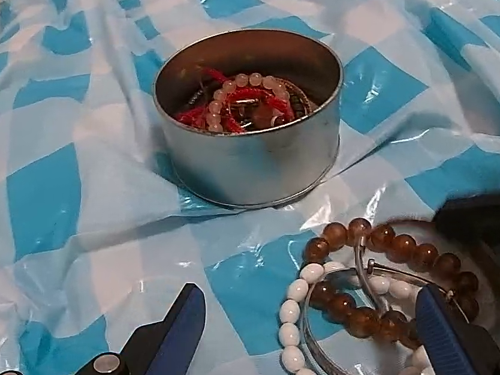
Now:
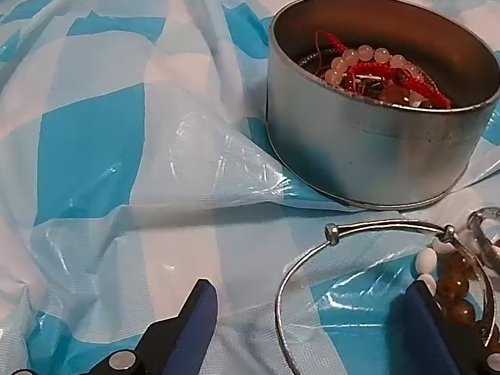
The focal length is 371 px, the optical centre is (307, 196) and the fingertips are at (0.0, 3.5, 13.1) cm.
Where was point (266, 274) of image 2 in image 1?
[175, 269]
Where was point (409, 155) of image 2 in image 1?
[275, 162]
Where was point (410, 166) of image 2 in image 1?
[278, 170]
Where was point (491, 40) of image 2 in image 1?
[364, 38]
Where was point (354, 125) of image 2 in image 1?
[222, 152]
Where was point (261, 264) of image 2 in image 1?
[173, 264]
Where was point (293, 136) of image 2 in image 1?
[186, 164]
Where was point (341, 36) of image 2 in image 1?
[221, 69]
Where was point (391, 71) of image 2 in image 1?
[259, 93]
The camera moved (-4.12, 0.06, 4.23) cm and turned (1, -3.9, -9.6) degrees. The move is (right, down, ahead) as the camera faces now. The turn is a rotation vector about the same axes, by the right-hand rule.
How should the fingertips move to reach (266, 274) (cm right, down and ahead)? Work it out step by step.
In image 1: (175, 269)
Lens distortion: too large to triangulate
Estimated depth ≈ 12.1 cm
Right of the camera = (x - centre x) · depth / focal length = (266 - 307) · 12.1 / 371 = -1.3 cm
Down from the camera = (y - centre y) · depth / focal length = (274 - 196) · 12.1 / 371 = 2.5 cm
Offset = (right, down, depth) - fingertips = (-1.3, 2.5, 12.1) - (0.0, 3.5, 13.1) = (-1.3, -1.0, -1.0) cm
Is that point where the fingertips would close? maybe
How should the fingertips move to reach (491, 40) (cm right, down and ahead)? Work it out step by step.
In image 1: (364, 38)
Lens distortion: too large to triangulate
Estimated depth ≈ 20.6 cm
Right of the camera ≈ 12.0 cm
Down from the camera ≈ -10.2 cm
Offset = (right, down, depth) - fingertips = (12.0, -10.2, 20.6) - (0.0, 3.5, 13.1) = (12.0, -13.7, 7.5) cm
Is that point where the fingertips would close? no
